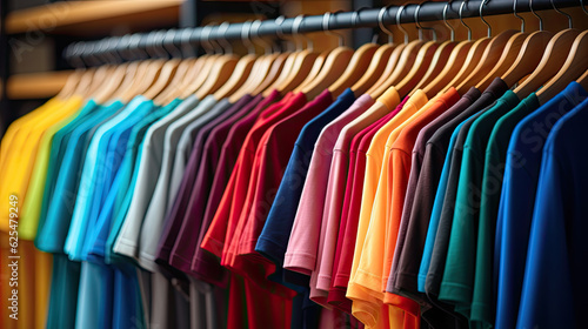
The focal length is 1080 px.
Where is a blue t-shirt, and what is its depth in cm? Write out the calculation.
Pixel: (295, 182)
Edge pixels: (264, 255), (346, 89)
Size in the image = √((346 - 264)² + (255 - 89)²) = 185 px
Actual size ≈ 26.7 cm
Distance = focal length · actual size / size in the image = 1080 · 26.7 / 185 = 155.9 cm
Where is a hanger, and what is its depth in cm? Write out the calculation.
Pixel: (401, 61)
Edge pixels: (374, 99), (405, 6)
Size in the image = √((405 - 374)² + (99 - 6)²) = 98 px
Actual size ≈ 15.0 cm
Distance = focal length · actual size / size in the image = 1080 · 15.0 / 98 = 165.3 cm
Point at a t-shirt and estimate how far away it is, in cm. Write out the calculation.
Pixel: (469, 208)
Edge pixels: (455, 307), (507, 91)
Size in the image = √((507 - 455)² + (307 - 91)²) = 222 px
Actual size ≈ 28.0 cm
Distance = focal length · actual size / size in the image = 1080 · 28.0 / 222 = 136.2 cm
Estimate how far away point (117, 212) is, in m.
1.781
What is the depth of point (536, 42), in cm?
153.4
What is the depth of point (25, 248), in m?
2.012
